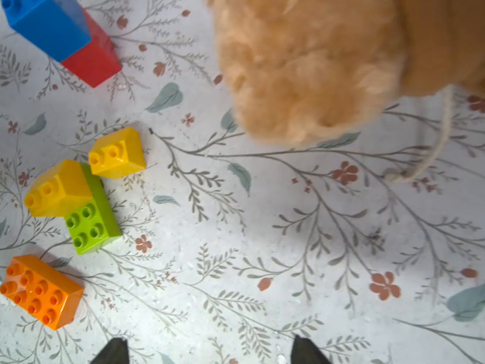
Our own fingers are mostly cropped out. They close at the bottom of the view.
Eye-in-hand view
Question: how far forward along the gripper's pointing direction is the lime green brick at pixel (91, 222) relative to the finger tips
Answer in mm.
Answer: 114 millimetres

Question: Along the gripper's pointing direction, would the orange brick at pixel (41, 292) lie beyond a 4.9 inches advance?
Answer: no

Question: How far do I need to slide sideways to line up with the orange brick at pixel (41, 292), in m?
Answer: left by 0.139 metres

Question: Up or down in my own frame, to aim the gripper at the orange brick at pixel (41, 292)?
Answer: down

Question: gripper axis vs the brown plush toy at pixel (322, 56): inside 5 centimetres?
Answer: no

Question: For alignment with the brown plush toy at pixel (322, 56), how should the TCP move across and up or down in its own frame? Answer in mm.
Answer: right by 44 millimetres / up by 93 millimetres

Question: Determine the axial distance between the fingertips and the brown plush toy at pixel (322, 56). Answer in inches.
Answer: 2.2 inches

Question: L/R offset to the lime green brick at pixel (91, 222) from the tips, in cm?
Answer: left by 9.7 centimetres

